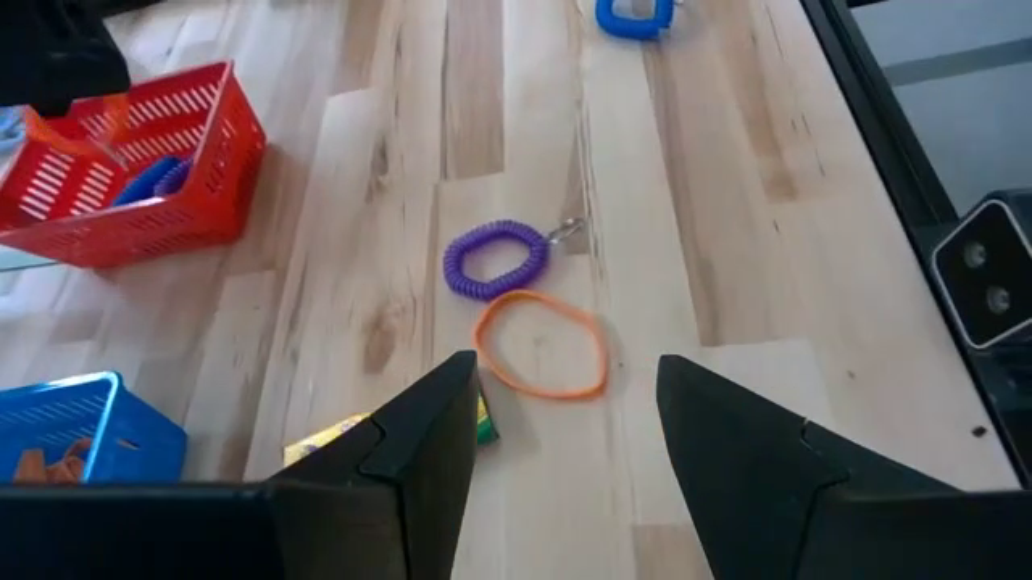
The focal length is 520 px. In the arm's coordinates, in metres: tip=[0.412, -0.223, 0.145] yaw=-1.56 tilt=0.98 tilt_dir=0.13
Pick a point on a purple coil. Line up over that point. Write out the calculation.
Purple coil: pixel (500, 231)
Going straight down, the gripper lands at: (596, 516)
Offset right in the image ≈ -0.038 m
Offset up in the image ≈ 0.141 m
Image right, in the arm's axes = (cos(yaw), sin(yaw)) = (cos(-1.56), sin(-1.56)) = (0.011, -1.000)
Image up, in the arm's axes = (-sin(yaw), cos(yaw)) = (1.000, 0.011)
Move = offset right * image right + offset up * image up = -0.038 * (0.011, -1.000) + 0.141 * (1.000, 0.011) = (0.141, 0.040) m
Goal = tip + move = (0.412, -0.223) + (0.141, 0.040) = (0.553, -0.183) m
Length of the move = sqrt(0.141^2 + 0.040^2) = 0.147 m
Already lined up (within 0.02 m)? 0.147 >= 0.02, so no
